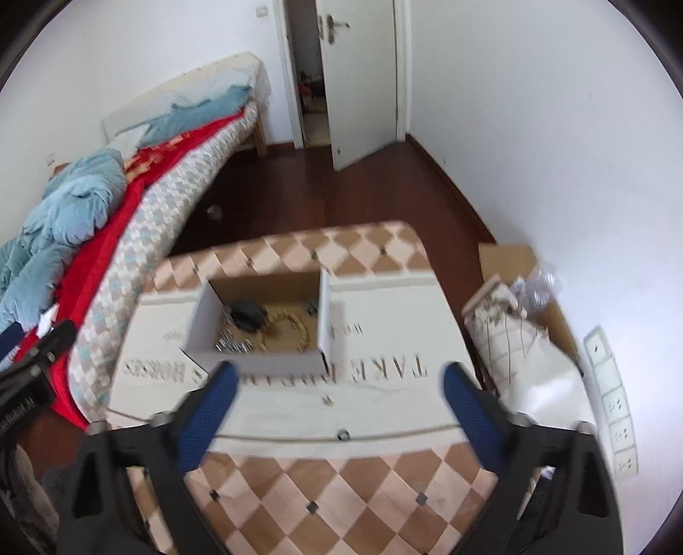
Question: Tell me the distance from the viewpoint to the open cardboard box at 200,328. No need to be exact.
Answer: About 320 millimeters.

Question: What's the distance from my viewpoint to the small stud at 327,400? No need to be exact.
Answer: About 301 millimeters.

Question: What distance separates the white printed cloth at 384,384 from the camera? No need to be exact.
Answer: About 309 millimeters.

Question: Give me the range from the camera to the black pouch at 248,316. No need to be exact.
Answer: About 332 millimeters.

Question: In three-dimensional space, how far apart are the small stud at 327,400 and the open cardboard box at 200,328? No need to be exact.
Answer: About 193 millimeters.

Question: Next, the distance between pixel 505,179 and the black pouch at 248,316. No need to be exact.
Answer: About 1036 millimeters.

